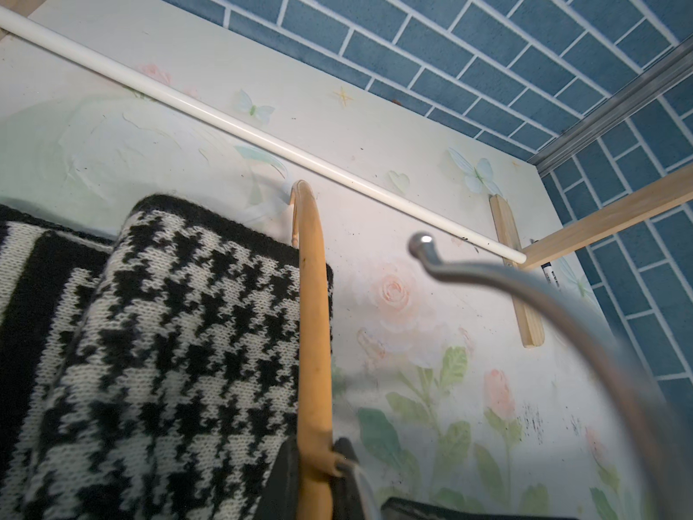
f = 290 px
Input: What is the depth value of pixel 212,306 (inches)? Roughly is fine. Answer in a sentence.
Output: Pixel 212,306 sits 6 in from the camera.
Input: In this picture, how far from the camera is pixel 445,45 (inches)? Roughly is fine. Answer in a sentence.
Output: The distance between the lens and pixel 445,45 is 18 in.
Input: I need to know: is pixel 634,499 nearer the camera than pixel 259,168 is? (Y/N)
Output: N
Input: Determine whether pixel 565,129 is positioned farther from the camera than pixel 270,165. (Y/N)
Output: Y
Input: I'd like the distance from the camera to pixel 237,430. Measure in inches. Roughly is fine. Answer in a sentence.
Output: Seen from the camera, pixel 237,430 lies at a depth of 6 in.
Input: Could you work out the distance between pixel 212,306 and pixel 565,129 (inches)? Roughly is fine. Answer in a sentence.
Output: Going straight from pixel 212,306 to pixel 565,129 covers 29 in.
